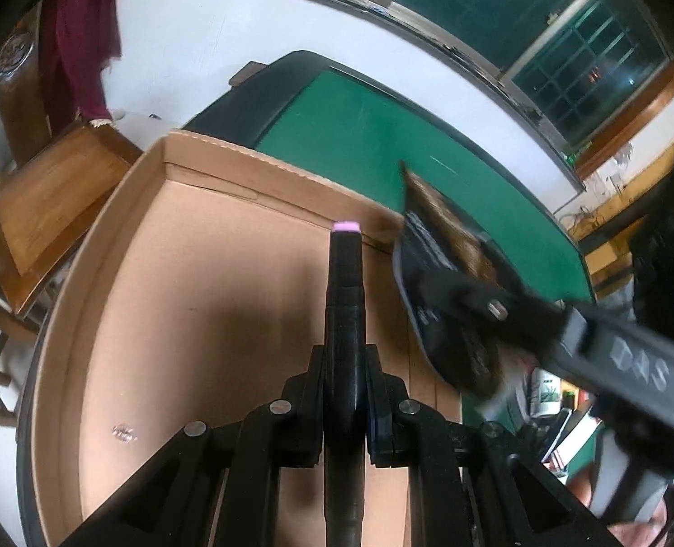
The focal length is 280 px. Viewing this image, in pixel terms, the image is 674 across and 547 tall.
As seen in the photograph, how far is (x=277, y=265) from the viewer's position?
150 mm

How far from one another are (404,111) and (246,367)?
42.6 cm

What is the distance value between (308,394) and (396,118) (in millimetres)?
384

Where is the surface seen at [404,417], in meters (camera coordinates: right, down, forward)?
(0.019, 0.041, 0.071)

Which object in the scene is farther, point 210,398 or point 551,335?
point 210,398

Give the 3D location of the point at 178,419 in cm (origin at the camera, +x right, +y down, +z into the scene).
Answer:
(-6.8, 6.2, 9.3)

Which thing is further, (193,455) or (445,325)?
(445,325)

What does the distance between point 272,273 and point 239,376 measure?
0.057 m

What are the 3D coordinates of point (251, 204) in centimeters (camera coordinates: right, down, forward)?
(-5.2, -4.2, 16.1)

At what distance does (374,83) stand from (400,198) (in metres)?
0.288

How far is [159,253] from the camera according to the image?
121mm

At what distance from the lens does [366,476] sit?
11.9cm

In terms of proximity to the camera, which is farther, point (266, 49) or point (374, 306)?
point (266, 49)

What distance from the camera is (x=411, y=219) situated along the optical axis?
0.434 feet

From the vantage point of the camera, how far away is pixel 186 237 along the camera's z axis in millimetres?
132

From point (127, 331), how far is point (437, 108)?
1.182 m

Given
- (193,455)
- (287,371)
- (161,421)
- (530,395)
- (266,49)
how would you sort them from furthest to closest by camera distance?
(266,49) > (530,395) > (287,371) > (161,421) > (193,455)

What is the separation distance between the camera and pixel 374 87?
1.238 feet

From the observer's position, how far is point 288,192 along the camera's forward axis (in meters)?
0.158

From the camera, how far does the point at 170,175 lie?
5.60 inches

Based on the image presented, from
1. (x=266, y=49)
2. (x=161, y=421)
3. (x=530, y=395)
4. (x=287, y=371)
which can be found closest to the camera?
(x=161, y=421)

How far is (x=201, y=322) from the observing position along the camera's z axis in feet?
0.388

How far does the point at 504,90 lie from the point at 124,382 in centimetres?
134.1
